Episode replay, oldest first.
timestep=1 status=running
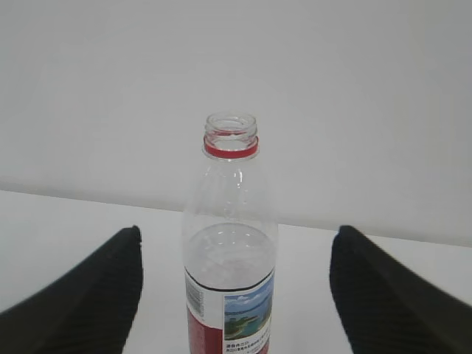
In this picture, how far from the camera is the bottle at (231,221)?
Roughly 21.6 centimetres

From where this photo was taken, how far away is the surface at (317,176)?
Roughly 45.4 centimetres

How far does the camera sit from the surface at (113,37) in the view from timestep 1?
Roughly 40.6 centimetres

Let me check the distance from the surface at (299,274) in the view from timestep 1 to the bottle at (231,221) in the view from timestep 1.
Roughly 21.9 centimetres

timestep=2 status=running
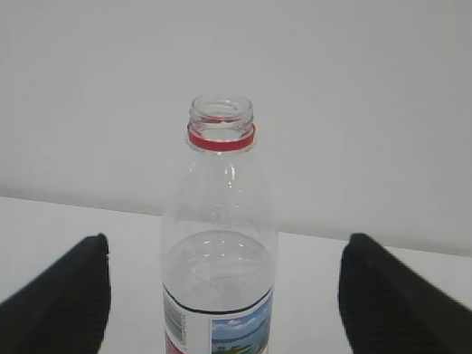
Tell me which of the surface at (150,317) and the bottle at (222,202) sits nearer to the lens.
The bottle at (222,202)

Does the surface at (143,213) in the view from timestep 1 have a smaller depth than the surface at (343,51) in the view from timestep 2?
No

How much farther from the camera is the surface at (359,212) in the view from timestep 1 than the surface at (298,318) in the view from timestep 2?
8.7 centimetres

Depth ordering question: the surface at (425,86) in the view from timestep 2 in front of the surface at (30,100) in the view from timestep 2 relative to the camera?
Yes

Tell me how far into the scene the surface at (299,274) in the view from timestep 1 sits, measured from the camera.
Roughly 40.2 centimetres

